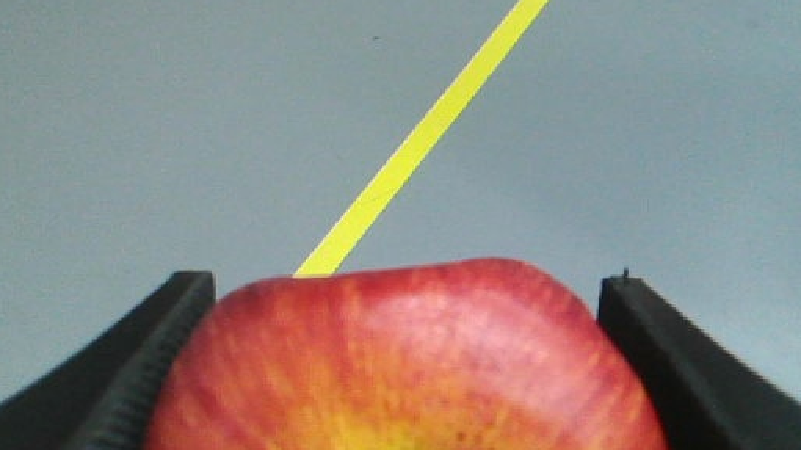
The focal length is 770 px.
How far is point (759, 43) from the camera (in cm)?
153.7
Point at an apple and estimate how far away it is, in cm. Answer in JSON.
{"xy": [449, 400], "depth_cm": 9.1}
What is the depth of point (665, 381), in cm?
9.6
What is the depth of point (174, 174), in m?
1.470
